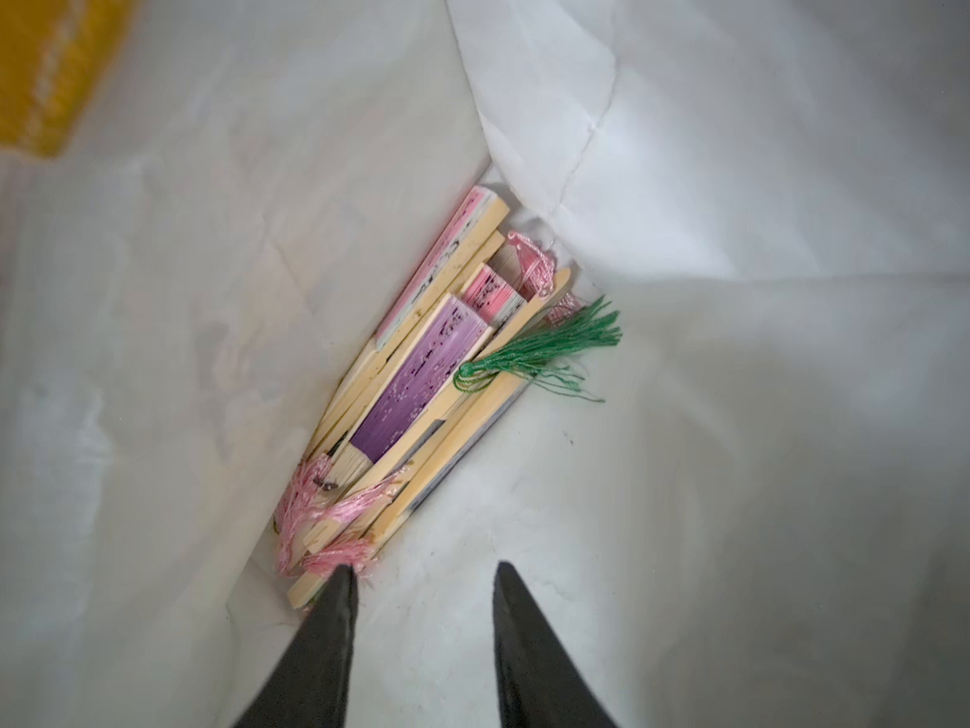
### Should the pink tassels at <298, 505> go left or right, in this view, to end up in line with the gripper?
1: left
2: right
2

### To bring the green tassel at <542, 346> to the pink tassels at <298, 505>, should the robot move it toward the left or the right side of the image?
1: right
2: left
2

### To bring the green tassel at <542, 346> over to the pink tassels at <298, 505>, does the robot need to move it down or up in the image?
1: down
2: up
1

